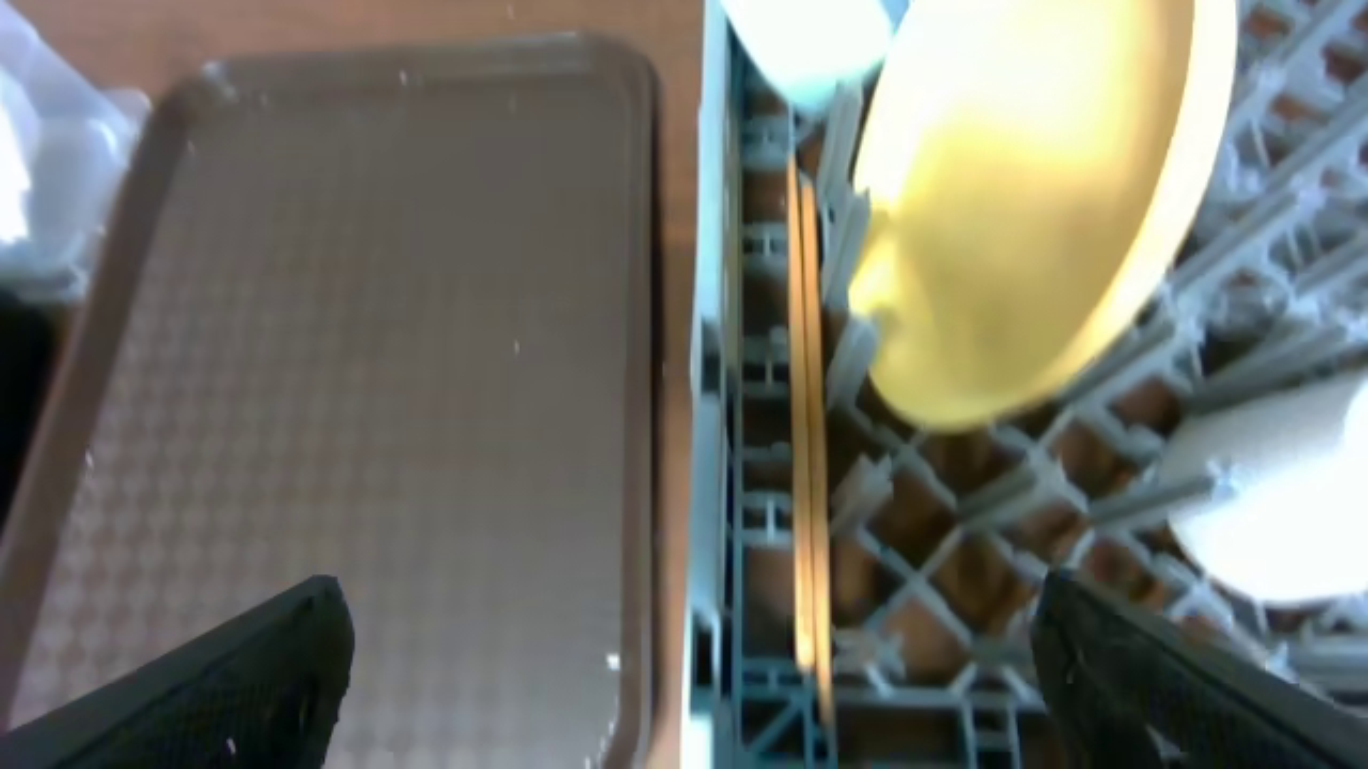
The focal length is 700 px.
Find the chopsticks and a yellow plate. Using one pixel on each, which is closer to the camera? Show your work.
Chopsticks: at (809, 428), depth ≈ 30.5 cm
Yellow plate: at (1027, 214), depth ≈ 24.1 cm
Comparison: 24.1 < 30.5
Answer: yellow plate
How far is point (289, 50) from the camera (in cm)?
43.0
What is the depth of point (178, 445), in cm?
34.1
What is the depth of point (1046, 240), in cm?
22.9
